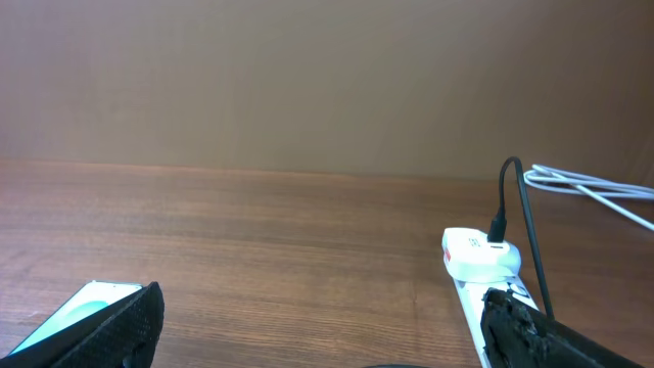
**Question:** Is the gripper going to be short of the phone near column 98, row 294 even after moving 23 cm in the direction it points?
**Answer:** No

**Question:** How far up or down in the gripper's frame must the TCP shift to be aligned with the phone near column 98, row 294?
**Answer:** Down: 17.4 cm

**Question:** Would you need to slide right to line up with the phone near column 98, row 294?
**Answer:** No

